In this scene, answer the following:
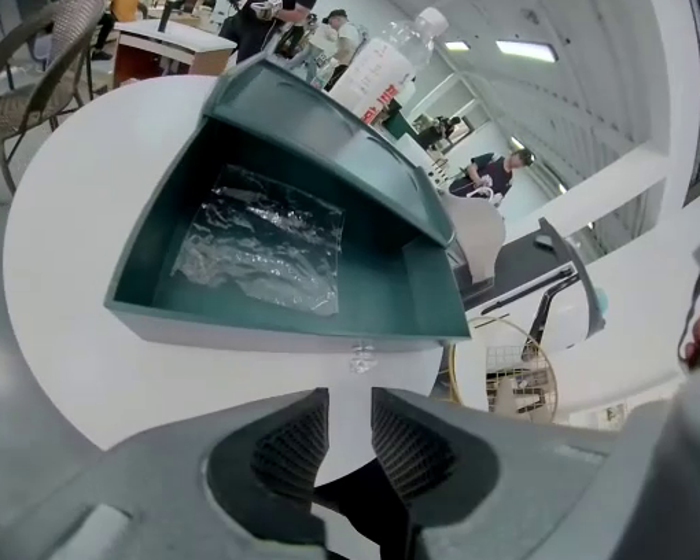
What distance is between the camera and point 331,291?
16.2 cm

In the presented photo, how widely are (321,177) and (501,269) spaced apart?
124.2cm

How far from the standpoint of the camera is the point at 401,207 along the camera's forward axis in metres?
0.170

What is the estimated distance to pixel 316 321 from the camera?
14.2cm

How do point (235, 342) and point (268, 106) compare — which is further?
point (268, 106)

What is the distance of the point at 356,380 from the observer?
0.486ft

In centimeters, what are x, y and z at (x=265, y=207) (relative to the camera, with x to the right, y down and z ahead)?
(-6.4, -5.5, 14.8)

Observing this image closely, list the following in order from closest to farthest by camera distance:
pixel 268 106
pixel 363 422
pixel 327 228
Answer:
pixel 268 106 → pixel 363 422 → pixel 327 228

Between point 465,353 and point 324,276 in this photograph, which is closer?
point 324,276

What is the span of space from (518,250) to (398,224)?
121.1 centimetres

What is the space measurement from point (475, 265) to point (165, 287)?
115.4cm

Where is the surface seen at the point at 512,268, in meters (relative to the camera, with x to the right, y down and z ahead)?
(0.910, -0.072, 0.980)

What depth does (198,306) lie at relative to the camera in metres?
0.096

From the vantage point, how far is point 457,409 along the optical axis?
71mm

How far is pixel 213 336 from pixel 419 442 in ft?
0.308

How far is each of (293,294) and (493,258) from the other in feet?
3.578

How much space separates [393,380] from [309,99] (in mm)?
273

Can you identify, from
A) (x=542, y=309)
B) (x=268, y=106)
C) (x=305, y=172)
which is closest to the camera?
(x=268, y=106)

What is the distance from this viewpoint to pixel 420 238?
24.5 centimetres

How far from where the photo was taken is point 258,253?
13.3cm

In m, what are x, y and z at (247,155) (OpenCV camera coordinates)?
(-0.077, -0.094, 0.135)

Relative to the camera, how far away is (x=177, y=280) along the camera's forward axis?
0.305 ft

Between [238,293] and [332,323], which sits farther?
[332,323]
